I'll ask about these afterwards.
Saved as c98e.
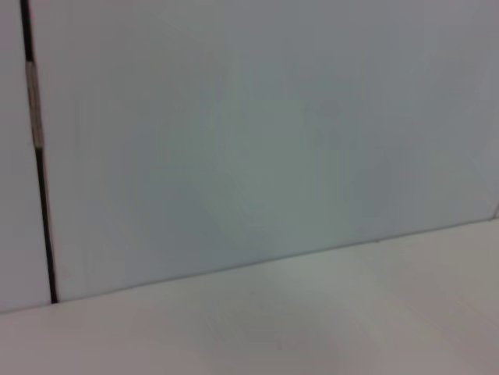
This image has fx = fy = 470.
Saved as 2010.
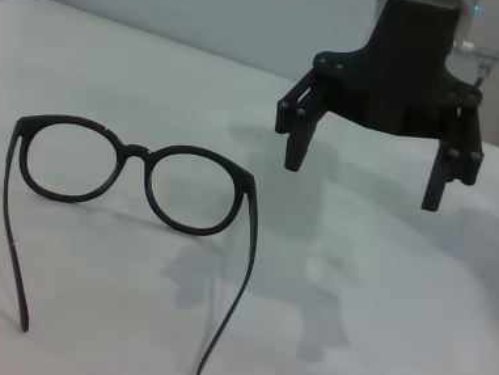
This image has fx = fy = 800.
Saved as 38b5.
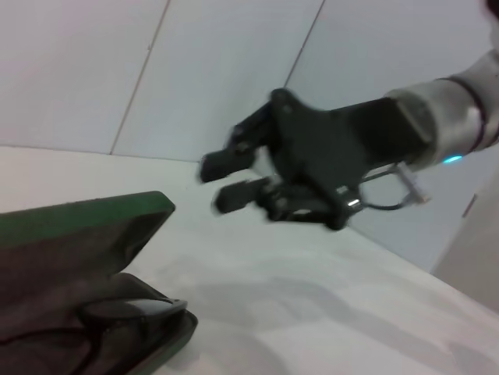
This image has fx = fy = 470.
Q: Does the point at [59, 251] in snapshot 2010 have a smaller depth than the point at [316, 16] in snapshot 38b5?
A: Yes.
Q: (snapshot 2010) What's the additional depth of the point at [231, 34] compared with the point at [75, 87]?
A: ~0.218 m.
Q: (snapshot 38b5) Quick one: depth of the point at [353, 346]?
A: ~0.420 m.
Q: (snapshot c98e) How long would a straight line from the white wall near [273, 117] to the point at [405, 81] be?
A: ~0.098 m.
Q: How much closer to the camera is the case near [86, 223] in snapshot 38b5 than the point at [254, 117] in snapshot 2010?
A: 0.526 m.
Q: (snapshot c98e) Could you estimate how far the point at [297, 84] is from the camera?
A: ~0.289 m.
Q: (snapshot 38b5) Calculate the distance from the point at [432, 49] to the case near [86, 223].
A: ~0.720 m.
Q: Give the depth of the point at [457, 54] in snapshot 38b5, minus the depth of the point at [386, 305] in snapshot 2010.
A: 0.280 m.
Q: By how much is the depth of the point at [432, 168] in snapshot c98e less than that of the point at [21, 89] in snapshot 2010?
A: 0.262 m.
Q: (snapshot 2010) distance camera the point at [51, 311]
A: ~0.384 m.
